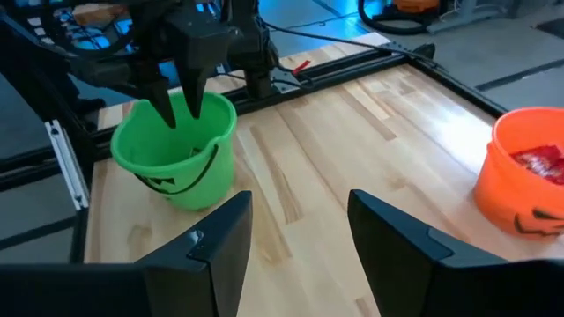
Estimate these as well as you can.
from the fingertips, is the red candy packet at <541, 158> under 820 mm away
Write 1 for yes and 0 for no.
1

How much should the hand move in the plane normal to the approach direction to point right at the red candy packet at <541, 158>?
325 mm right, then 75 mm down

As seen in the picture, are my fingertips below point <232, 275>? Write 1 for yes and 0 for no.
0

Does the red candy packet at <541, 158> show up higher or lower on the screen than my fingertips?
higher

